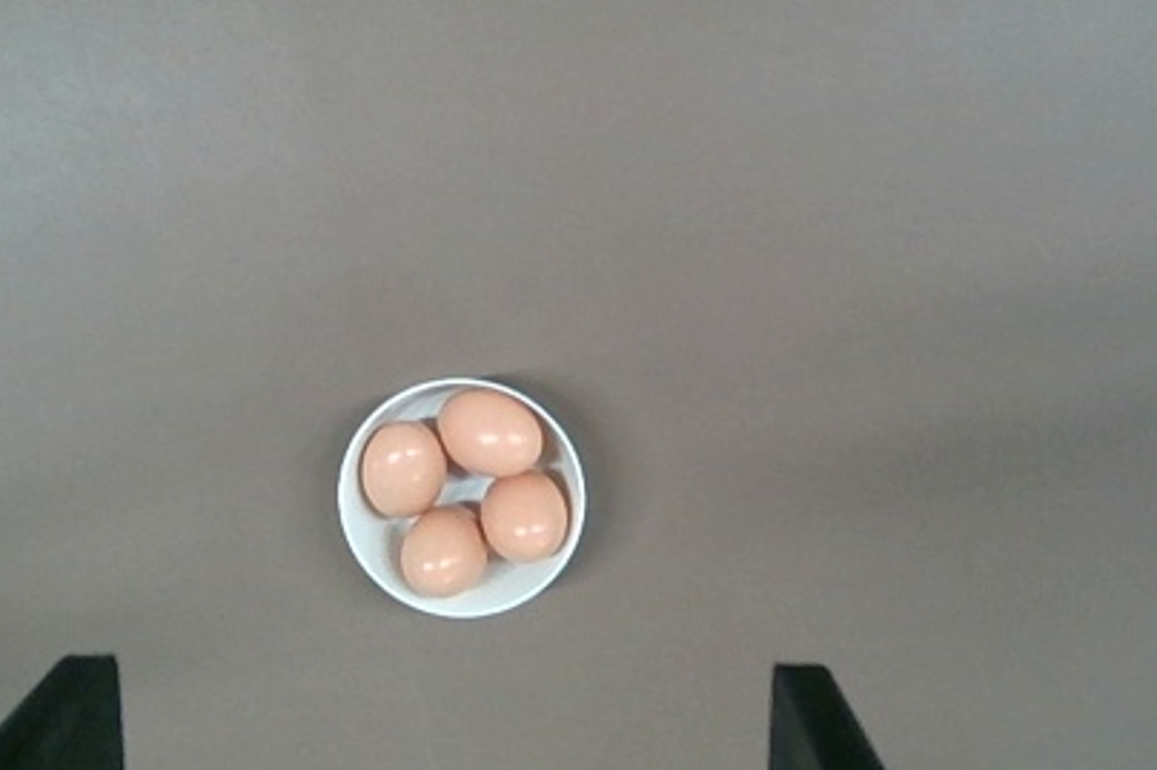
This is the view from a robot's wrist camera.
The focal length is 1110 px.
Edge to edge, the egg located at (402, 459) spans 0.040 m.
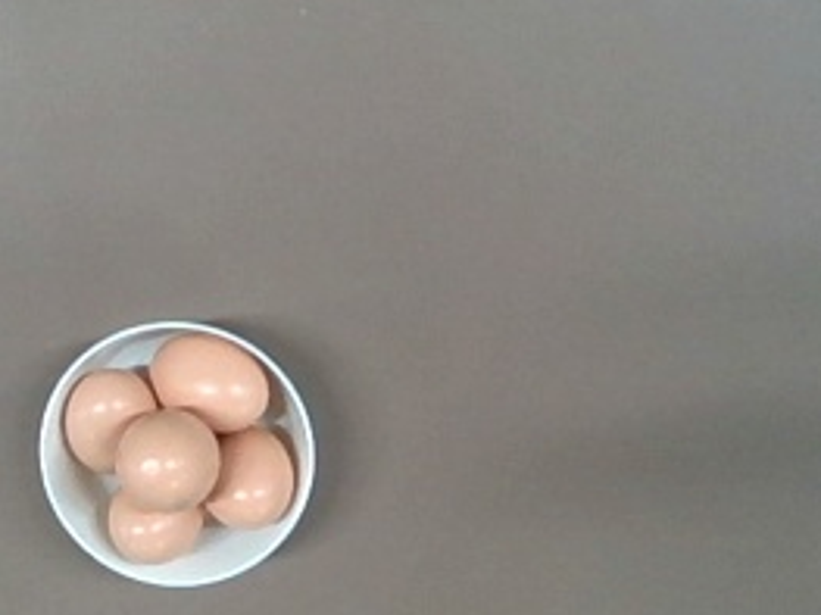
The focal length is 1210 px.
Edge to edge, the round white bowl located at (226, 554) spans 0.120 m.
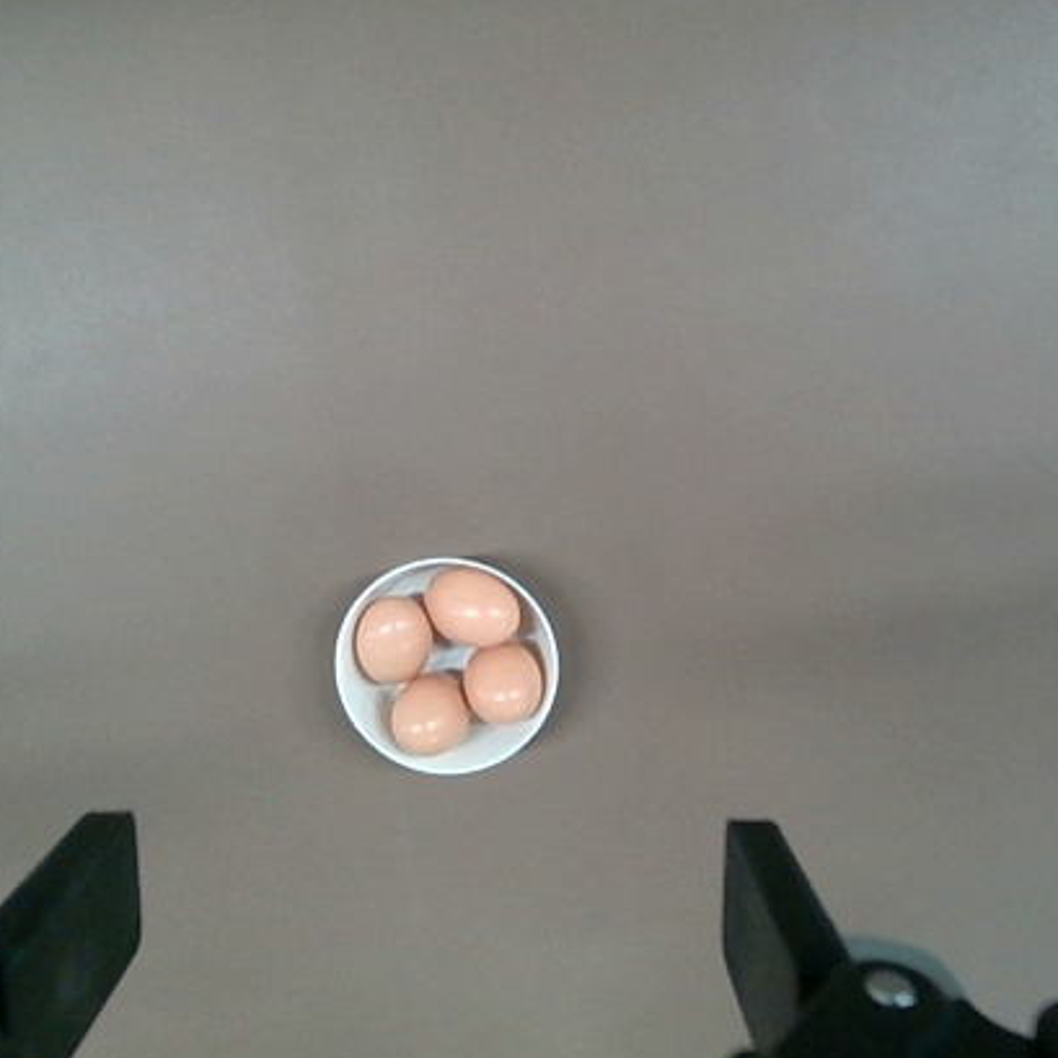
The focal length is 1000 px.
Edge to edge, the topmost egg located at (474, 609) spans 0.050 m.
